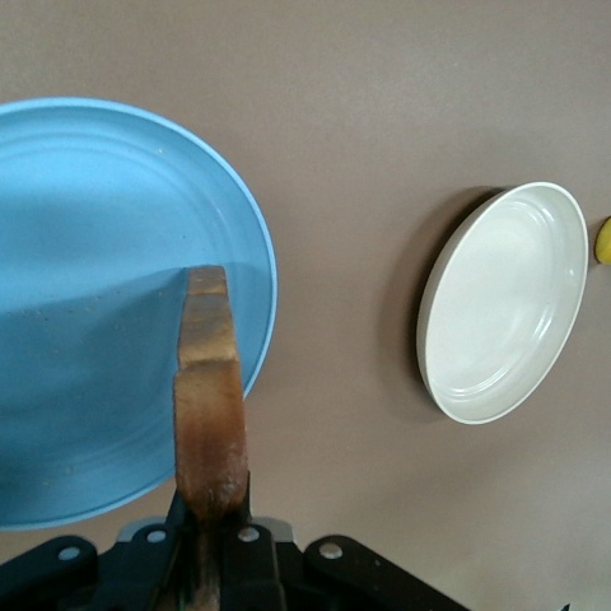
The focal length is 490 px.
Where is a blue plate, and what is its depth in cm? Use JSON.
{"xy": [15, 251], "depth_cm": 22.1}
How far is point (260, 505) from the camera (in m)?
0.35
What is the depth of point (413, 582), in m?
0.10
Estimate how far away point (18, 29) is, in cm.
20.0
